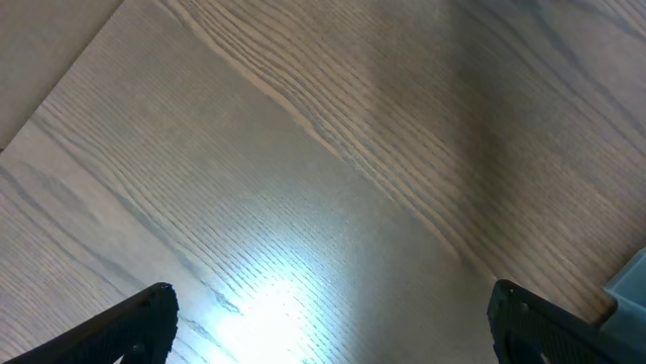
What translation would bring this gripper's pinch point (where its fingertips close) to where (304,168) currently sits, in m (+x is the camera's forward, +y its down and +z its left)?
(0.250, -0.049, 0.022)

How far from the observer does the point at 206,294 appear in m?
0.351

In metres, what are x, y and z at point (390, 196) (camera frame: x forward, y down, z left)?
(0.339, 0.014, -0.066)

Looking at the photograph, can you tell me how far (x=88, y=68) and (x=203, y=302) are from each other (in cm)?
28.9

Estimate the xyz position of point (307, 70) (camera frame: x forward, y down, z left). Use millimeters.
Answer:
(346, -119, 20)

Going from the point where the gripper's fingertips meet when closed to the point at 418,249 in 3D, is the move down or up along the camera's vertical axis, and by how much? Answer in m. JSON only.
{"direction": "down", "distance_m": 0.034}

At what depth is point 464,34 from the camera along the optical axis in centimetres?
33.6

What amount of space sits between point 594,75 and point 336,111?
0.262 metres

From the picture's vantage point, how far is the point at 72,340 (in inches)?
2.55

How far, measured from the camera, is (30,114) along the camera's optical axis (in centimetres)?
36.5

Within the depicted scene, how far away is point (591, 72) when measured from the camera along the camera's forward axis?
328 millimetres

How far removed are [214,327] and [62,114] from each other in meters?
0.291

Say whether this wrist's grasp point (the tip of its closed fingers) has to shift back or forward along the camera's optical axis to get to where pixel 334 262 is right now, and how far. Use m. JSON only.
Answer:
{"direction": "forward", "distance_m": 0.247}

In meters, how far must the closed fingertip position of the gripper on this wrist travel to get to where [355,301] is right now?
0.263

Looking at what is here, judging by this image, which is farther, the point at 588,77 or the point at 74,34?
the point at 74,34

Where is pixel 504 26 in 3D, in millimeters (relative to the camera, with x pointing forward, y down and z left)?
(334, -160, -183)

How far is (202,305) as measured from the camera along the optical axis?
1.152 feet

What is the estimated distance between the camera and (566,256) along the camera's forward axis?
0.328 metres

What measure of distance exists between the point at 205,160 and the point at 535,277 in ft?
1.192

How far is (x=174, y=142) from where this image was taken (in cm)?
35.5

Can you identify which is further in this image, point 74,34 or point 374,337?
point 74,34

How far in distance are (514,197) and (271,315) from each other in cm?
28.0

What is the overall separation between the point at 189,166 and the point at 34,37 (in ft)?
0.758

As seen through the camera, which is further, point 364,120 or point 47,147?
point 47,147

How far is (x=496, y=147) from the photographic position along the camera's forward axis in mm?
333
